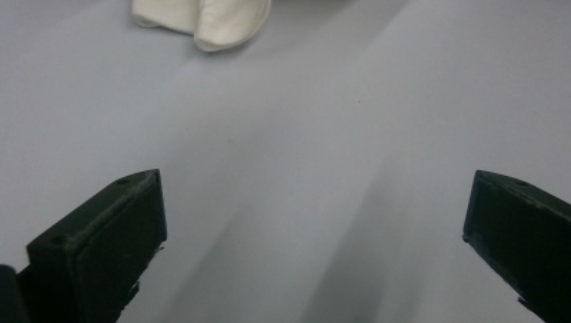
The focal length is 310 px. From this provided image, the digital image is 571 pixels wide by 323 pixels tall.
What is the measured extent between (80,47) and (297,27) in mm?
124

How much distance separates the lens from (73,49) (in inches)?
6.54

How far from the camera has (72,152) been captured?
136 millimetres

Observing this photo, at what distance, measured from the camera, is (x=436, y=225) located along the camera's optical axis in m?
0.138

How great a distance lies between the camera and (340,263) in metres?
0.125

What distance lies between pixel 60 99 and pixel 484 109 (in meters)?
0.226

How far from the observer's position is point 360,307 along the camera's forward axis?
11.8 cm

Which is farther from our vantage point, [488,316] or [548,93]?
[548,93]

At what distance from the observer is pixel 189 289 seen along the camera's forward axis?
11.4cm

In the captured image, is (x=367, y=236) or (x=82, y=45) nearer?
(x=367, y=236)

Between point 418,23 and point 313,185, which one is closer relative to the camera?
point 313,185

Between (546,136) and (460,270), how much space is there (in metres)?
0.104

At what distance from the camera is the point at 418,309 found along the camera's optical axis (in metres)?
0.120

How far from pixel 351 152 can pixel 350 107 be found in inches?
1.11

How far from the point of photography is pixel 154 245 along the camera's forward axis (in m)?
0.081

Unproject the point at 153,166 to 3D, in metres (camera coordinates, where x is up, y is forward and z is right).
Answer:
(-0.002, 0.137, -0.059)

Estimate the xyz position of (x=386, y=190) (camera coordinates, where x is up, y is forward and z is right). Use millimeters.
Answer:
(-14, 144, 47)

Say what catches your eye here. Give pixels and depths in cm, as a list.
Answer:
- cloth (206, 12): 16.9 cm
